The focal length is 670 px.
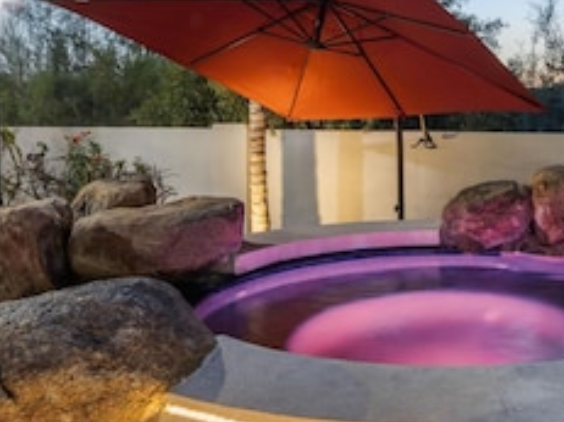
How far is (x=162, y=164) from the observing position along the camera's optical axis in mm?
13061

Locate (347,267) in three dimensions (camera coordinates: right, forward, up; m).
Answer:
(0.79, 7.64, -0.59)

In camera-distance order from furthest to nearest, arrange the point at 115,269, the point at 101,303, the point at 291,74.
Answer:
the point at 291,74
the point at 115,269
the point at 101,303

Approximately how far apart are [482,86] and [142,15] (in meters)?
3.46

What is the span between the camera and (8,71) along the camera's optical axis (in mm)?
17754

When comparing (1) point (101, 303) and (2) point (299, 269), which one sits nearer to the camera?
(1) point (101, 303)

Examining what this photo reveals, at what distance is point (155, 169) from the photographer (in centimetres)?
1302

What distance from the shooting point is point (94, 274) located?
660 cm

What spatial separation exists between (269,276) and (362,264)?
3.68ft

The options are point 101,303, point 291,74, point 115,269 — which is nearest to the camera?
point 101,303

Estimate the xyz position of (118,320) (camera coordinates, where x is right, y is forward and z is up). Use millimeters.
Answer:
(-848, 4136, -570)

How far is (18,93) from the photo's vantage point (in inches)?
670

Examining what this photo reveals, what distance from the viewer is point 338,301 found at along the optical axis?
21.2 feet

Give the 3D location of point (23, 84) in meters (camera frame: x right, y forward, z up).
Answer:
(-5.92, 17.28, 3.16)

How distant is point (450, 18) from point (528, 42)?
9114mm

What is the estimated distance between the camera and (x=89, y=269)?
6.61 metres

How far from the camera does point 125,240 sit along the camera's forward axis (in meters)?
6.44

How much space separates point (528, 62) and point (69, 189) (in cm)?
929

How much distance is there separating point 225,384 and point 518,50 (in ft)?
38.6

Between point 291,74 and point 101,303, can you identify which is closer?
point 101,303

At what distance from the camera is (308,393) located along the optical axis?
3616 mm

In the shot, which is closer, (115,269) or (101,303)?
(101,303)

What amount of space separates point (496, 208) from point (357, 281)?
1923 millimetres
